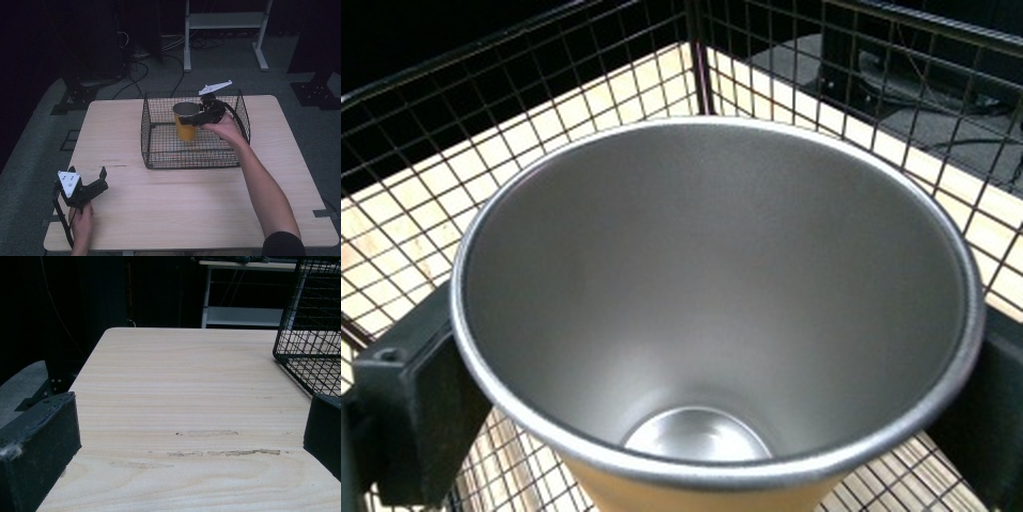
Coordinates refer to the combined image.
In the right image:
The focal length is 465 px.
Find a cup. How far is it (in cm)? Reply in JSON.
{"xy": [719, 309], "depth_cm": 13.0}
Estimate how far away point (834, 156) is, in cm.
9.1
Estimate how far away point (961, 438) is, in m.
0.073
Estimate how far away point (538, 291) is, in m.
0.093
